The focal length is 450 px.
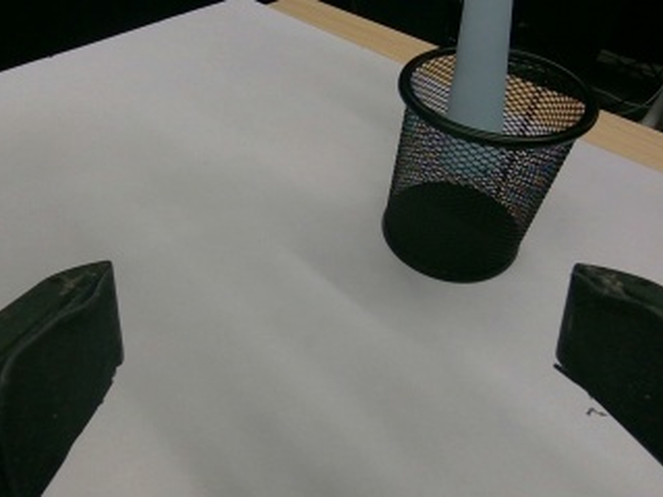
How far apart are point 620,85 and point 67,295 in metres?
2.006

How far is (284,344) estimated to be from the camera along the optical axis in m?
0.230

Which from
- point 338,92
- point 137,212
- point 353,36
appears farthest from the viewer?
point 353,36

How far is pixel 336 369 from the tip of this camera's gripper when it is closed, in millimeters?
122

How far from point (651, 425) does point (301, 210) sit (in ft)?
0.793

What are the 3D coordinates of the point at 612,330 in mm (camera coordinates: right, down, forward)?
(44, 13, 75)

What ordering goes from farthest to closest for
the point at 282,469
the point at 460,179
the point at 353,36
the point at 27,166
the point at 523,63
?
the point at 353,36 > the point at 27,166 > the point at 523,63 > the point at 460,179 > the point at 282,469

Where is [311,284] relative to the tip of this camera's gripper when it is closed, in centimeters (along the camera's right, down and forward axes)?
(-1.2, 1.4, 14.4)

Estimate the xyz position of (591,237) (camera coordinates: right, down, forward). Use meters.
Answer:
(0.161, -0.007, 0.292)

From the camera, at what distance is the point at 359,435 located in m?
0.202

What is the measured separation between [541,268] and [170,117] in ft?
0.980

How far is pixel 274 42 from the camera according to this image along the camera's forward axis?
0.463 meters

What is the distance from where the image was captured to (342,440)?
20.0cm

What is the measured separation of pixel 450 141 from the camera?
0.200m

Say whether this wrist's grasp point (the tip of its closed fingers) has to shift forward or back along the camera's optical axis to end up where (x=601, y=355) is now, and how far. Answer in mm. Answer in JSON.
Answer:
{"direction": "back", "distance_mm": 36}

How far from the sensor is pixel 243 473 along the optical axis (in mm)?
188

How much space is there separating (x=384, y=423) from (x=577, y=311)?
5.68 inches

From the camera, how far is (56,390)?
62mm

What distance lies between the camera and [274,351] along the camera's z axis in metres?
0.227

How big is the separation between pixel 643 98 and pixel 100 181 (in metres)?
1.851

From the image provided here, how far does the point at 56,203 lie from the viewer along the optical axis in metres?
0.291

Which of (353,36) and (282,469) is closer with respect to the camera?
(282,469)

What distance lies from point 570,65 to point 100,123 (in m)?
1.565

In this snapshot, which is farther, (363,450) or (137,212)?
(137,212)

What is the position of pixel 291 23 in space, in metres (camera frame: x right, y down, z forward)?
(-0.045, -0.250, 0.496)

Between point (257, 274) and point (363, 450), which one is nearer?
point (363, 450)

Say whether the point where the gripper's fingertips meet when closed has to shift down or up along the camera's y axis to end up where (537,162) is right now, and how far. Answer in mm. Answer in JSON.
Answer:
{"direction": "up", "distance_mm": 44}
